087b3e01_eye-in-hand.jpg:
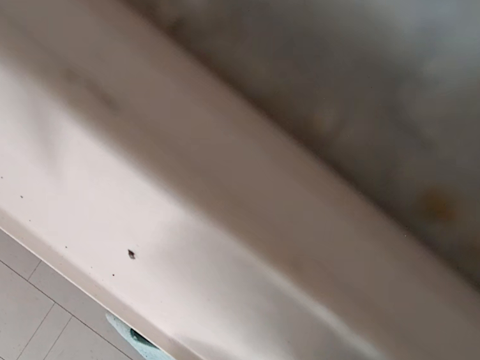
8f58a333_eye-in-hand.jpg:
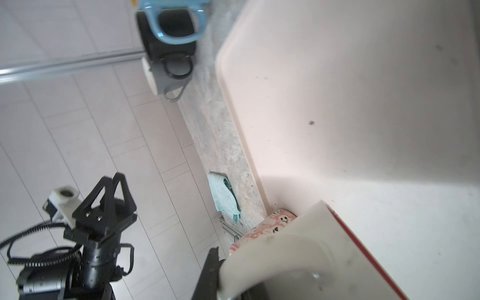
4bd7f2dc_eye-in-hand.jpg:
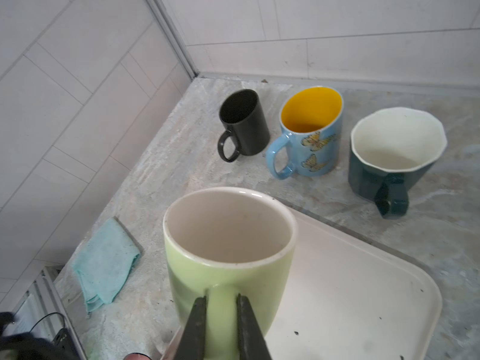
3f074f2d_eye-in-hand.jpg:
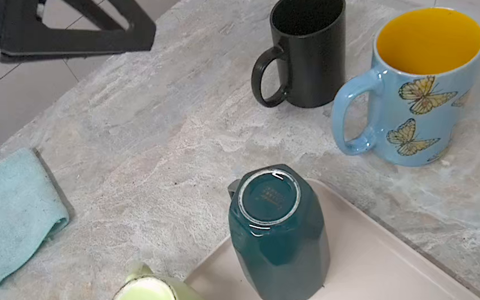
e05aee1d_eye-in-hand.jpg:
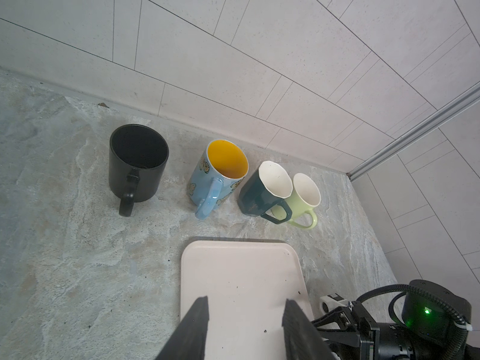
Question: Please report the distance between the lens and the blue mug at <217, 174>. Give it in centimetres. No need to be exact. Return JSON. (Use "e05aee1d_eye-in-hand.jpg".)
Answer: {"value_cm": 33}

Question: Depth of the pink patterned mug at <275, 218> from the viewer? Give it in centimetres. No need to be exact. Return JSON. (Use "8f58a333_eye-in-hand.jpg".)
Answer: {"value_cm": 29}

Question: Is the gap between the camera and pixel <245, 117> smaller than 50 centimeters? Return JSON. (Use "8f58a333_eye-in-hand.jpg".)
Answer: {"value": true}

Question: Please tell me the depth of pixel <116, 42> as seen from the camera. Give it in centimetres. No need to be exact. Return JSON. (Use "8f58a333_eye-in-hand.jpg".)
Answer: {"value_cm": 59}

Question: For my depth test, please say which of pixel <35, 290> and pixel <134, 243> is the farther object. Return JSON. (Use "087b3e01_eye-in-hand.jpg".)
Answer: {"value": "pixel <35, 290>"}

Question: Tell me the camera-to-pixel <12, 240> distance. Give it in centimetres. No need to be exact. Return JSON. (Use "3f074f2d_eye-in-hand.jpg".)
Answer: {"value_cm": 45}

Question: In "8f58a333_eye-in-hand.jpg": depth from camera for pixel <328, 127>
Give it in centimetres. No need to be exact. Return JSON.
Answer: {"value_cm": 18}

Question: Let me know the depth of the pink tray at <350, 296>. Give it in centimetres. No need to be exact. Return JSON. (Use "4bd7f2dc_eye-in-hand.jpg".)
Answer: {"value_cm": 28}

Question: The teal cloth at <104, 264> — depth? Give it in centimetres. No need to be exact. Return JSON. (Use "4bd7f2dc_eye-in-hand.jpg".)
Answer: {"value_cm": 44}

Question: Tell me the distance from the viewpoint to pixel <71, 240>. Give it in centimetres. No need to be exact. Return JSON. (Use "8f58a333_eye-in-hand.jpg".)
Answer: {"value_cm": 27}

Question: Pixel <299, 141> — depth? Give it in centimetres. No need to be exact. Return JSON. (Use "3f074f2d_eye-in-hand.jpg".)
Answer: {"value_cm": 46}

